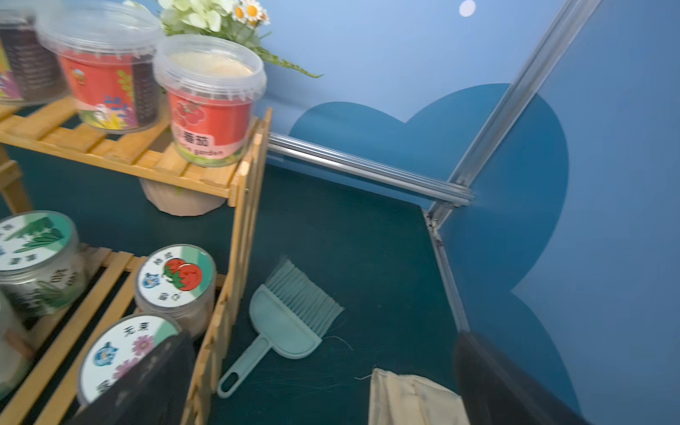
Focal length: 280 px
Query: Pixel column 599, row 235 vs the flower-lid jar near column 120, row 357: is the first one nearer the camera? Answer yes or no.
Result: No
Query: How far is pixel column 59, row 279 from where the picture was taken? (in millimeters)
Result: 310 mm
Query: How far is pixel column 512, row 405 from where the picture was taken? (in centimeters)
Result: 7.5 cm
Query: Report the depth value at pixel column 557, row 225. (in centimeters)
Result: 43.3 cm
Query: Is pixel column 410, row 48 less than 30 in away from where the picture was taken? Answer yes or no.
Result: Yes
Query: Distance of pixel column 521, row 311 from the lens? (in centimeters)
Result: 46.0 cm
